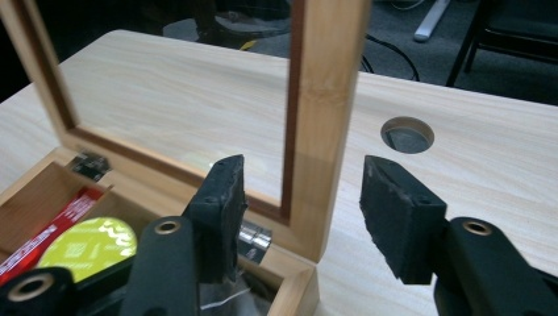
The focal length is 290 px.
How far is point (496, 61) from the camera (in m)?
1.258
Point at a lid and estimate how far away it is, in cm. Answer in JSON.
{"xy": [142, 69], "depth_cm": 43.0}
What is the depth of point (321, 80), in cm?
10.1
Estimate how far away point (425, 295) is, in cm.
19.6
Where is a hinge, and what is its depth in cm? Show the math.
Position in the image: (254, 237)
Edge pixels: (246, 258), (258, 227)
Span in pixels = √((258 − 246)² + (258 − 227)²) = 33 px
Actual span ≈ 1.8 cm
Distance from the camera = focal length × actual span ÷ span in pixels = 290 × 1.8 ÷ 33 = 15.8 cm
